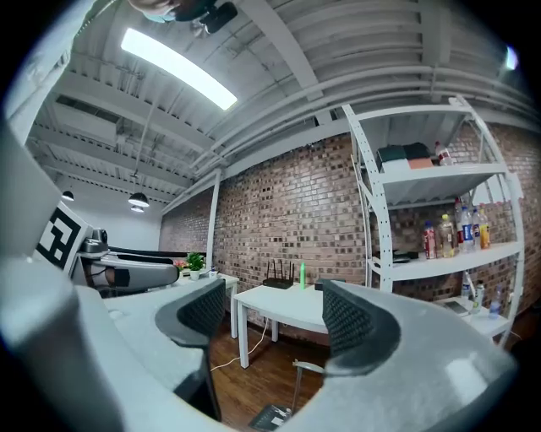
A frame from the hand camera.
Measured from the camera, the spot at pixel (217, 158) sits behind the spot at pixel (286, 223) by 0.6 m.
Taking the spot at pixel (322, 186) as the reference, the spot at pixel (239, 164) is farther away by 0.9 m.
Measured from the camera, the spot at pixel (159, 158) is 2.2 m away.
The spot at pixel (293, 205) lies at roughly 1.4 m from the camera.
Taking depth into account, the spot at pixel (268, 125) and the spot at pixel (286, 223) are 1.2 m apart.
In this image, the depth of the spot at pixel (268, 125) is roughly 1.4 m.
